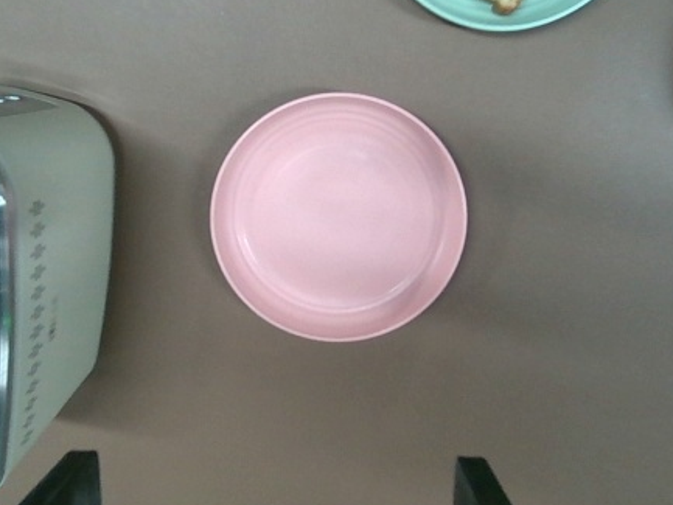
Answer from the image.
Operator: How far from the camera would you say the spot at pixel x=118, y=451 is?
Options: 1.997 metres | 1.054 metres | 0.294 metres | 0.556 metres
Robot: 0.556 metres
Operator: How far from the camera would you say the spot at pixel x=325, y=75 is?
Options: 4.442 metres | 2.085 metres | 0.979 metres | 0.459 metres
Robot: 0.459 metres
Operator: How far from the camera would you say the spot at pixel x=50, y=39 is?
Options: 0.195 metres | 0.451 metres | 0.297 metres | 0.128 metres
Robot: 0.451 metres
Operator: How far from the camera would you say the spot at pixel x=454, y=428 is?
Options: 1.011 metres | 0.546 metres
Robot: 0.546 metres
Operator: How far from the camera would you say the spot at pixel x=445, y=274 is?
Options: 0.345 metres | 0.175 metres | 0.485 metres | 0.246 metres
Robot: 0.485 metres
